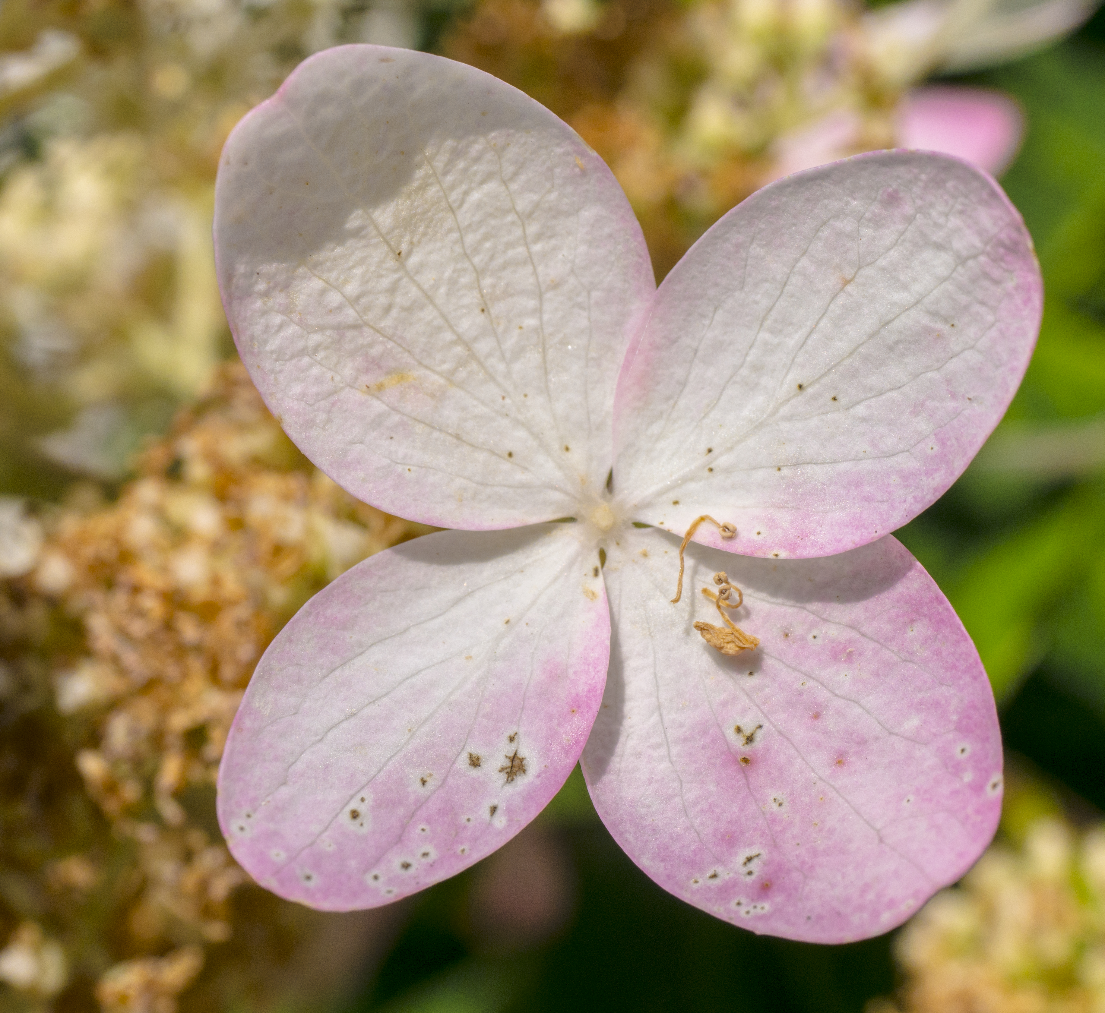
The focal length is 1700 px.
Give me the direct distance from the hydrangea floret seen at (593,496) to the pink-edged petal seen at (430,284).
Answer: 1.1 cm
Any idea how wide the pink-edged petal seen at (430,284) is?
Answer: 1.6 cm
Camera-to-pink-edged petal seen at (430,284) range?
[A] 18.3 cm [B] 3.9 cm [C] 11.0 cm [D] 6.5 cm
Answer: [D]
